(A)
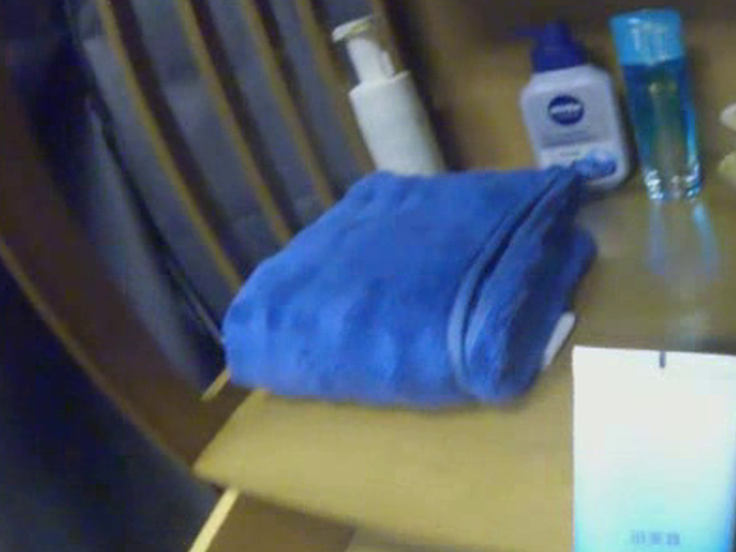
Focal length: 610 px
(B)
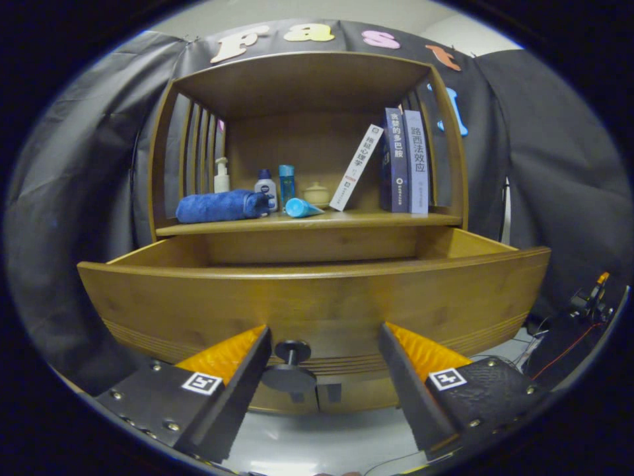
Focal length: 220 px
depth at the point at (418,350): 0.10 m
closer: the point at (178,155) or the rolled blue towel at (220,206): the rolled blue towel at (220,206)
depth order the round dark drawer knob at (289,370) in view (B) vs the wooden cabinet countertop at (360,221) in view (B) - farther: the wooden cabinet countertop
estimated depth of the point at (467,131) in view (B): 0.65 m
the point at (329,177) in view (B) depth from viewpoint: 0.64 m
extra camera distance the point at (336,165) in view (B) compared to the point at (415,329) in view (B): 0.48 m
